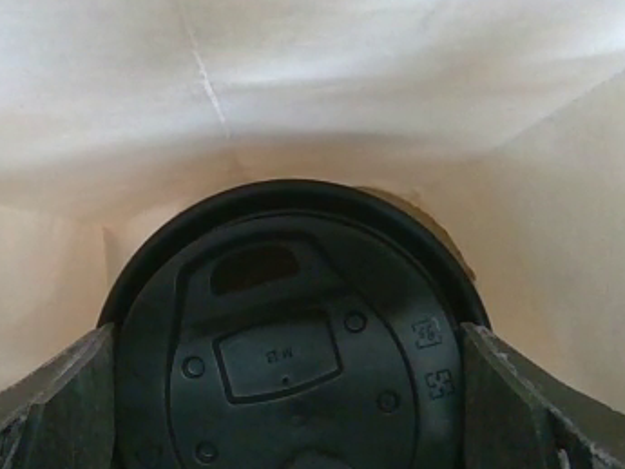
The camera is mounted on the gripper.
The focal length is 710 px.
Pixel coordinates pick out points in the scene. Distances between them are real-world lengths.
How far do you reckon pixel (120,335) is from pixel (283,373)? 3.5 cm
At what distance from the camera does pixel (348,354) appear? 14.7 cm
Is pixel (169,267) less than 30 cm away from where the picture was taken? Yes or no? yes
How far are pixel (201,232) and pixel (348,354) from each other? 4.1 cm
Say how far pixel (169,267) is from pixel (220,221). 1.5 cm
Determine whether pixel (283,373) is located at a distance greater than 30 cm from the camera. Yes or no? no
